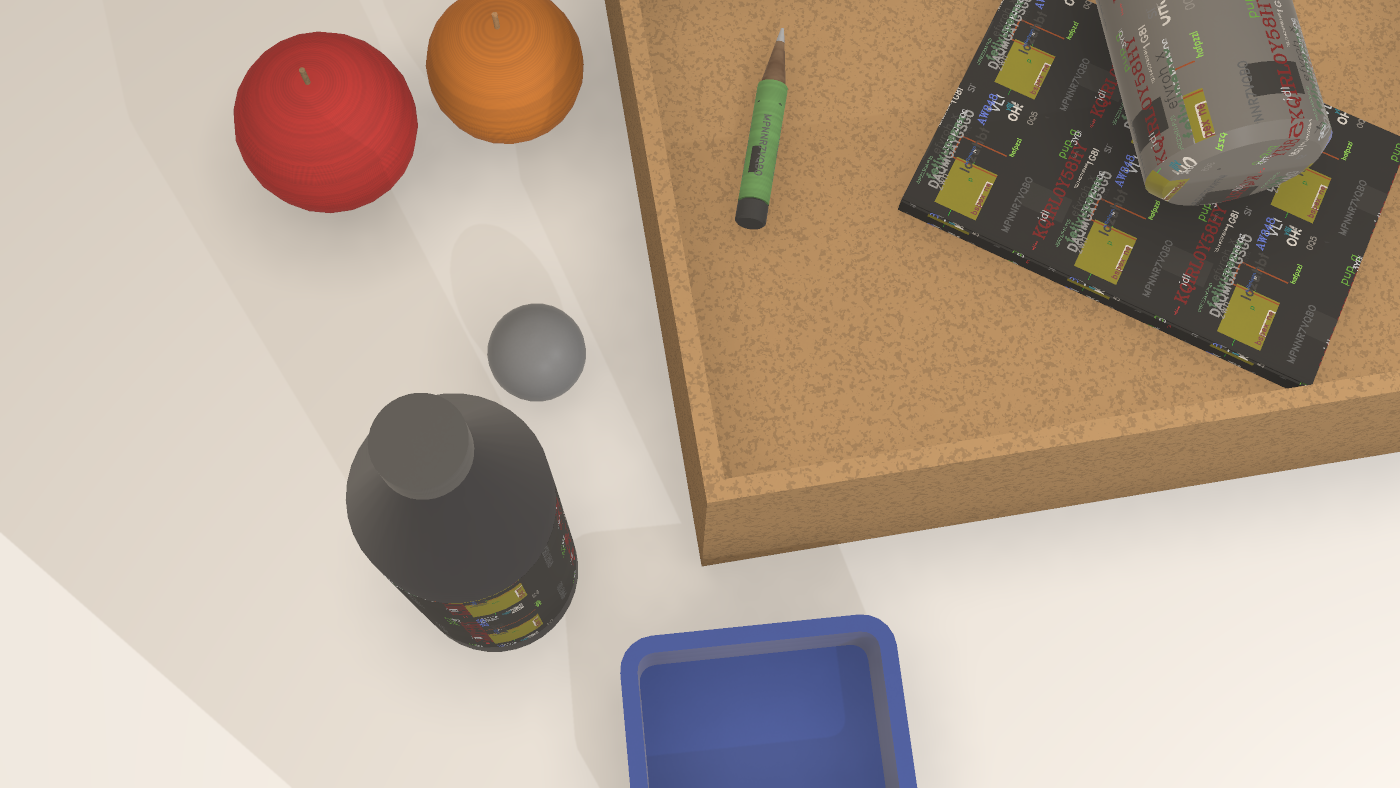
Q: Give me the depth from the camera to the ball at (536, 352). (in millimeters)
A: 633 millimetres
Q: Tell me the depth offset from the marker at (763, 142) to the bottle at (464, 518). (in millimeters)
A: -216 millimetres
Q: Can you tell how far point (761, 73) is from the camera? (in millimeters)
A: 717 millimetres
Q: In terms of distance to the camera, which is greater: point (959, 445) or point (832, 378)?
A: Point (832, 378)
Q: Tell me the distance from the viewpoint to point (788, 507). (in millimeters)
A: 564 millimetres
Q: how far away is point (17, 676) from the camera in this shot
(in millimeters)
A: 630 millimetres
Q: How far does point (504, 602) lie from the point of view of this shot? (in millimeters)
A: 537 millimetres
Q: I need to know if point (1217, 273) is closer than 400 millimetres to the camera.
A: No
